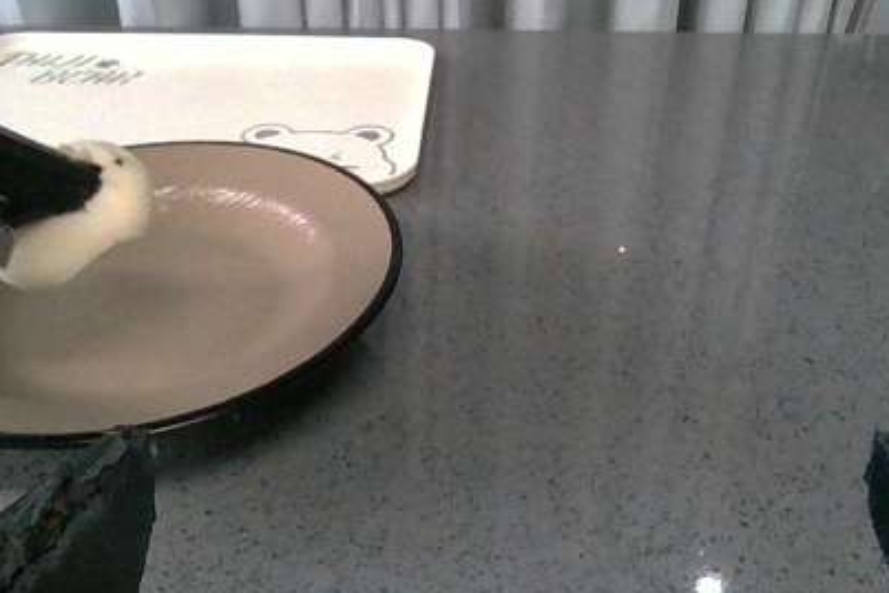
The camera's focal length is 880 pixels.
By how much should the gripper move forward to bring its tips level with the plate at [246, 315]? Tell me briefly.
0.238 meters or so.
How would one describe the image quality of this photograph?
The image is somewhat soft and grainy, with bright reflections on the glossy surfaces.
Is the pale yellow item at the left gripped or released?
Gripped
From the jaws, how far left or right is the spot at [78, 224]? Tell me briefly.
Close to 0.138 meters to the left.
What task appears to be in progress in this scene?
Moving an item at a plate
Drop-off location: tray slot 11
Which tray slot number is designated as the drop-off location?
The designated drop-off location is tray slot 11.
